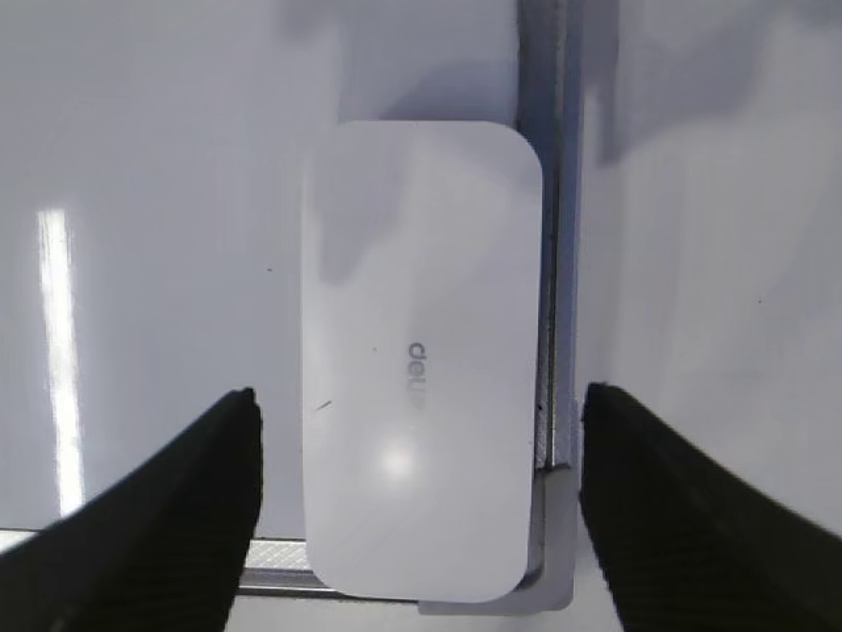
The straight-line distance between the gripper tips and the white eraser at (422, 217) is 6.7 centimeters.
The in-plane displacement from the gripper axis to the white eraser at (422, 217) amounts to 0.3 centimeters right and 2.1 centimeters up.
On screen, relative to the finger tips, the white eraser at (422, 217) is higher.
